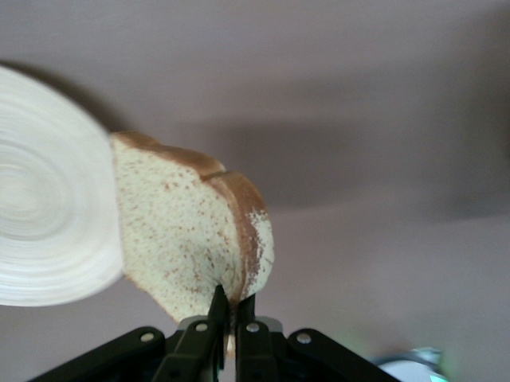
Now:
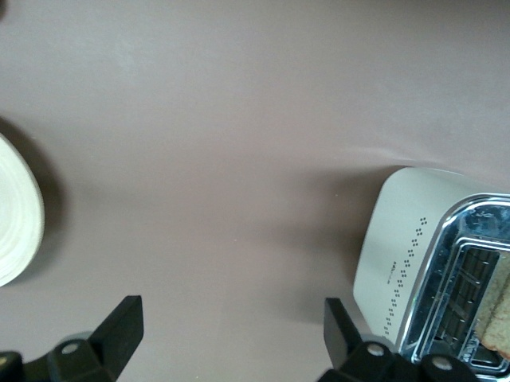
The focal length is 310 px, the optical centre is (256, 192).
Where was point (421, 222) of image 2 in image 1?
out of view
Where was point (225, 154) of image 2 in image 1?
[346, 27]
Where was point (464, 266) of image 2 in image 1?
out of view
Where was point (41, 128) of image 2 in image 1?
[86, 64]
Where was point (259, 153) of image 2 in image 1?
[393, 12]
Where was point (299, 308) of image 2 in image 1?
[452, 205]
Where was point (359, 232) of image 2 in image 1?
out of view
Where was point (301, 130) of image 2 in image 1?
out of view
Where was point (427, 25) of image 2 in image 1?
out of view
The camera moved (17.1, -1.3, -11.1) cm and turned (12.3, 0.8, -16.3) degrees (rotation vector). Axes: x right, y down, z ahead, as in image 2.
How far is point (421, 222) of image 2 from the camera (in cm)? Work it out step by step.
Same point in image 1: out of view, so can't triangulate
Estimated depth ≈ 34.3 cm
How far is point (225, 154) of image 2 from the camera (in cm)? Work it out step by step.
Same point in image 1: (346, 27)
Lens distortion: small
Without the rotation = (346, 27) rotated by (-12.3, -0.8, 16.3) degrees = (365, 132)
Parallax in x = 365 - 225 = 140 px
Pixels from centre = 365 - 256 = 109 px
Depth = (focal length × move right - pixels from centre × move ahead) / parallax = (310 × 17.1 - 109 × (-11.1)) / 140 = (5301 - (-1209.9)) / 140 = 6510.9 / 140 = 46.5 cm
